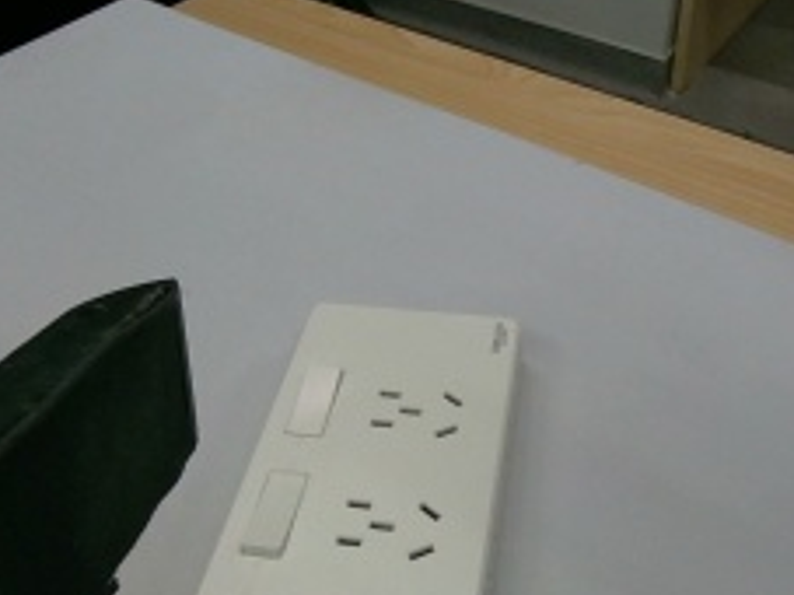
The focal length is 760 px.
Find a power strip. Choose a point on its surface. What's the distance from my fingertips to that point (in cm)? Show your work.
Where the fingertips would meet: at (538, 299), depth ~ 11.2 cm
Power strip: at (348, 575), depth ~ 22.9 cm
Forward = object depth - fingertip depth = 22.9 - 11.2 = 11.7 cm
Right of the fingertips ~ -4.8 cm
Down from the fingertips ~ 9.0 cm
Distance = sqrt(forward**2 + right**2 + down**2) = sqrt(11.7**2 + (-4.8)**2 + 9.0**2) = 15.5 cm
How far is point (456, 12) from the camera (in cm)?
177.1
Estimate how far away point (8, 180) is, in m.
0.426
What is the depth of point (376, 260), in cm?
36.3
